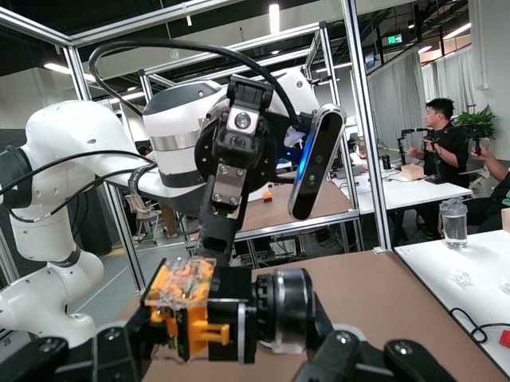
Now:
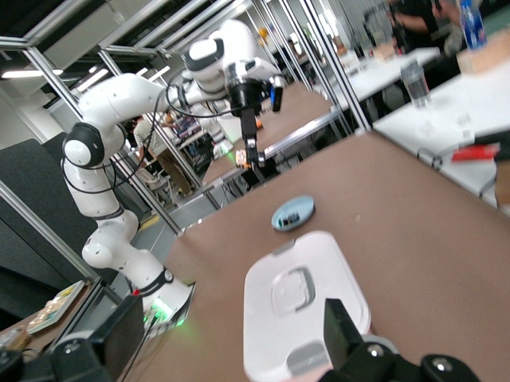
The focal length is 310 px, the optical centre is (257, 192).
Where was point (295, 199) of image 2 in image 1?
hidden
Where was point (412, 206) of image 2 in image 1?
out of view
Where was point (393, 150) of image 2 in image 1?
[418, 292]
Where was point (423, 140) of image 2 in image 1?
[458, 295]
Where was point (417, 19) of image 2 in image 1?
[451, 155]
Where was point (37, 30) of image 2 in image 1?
[86, 35]
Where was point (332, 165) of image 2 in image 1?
[341, 281]
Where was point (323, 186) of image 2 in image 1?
[326, 305]
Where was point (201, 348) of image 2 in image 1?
out of view
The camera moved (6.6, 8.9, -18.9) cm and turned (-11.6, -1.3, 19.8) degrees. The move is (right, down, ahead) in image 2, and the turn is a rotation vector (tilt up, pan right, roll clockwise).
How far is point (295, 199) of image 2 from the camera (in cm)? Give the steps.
In image 1: hidden, so can't triangulate
Depth ≈ 128.8 cm
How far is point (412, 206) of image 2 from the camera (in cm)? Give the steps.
In image 1: out of view, so can't triangulate
Depth ≈ 87.9 cm
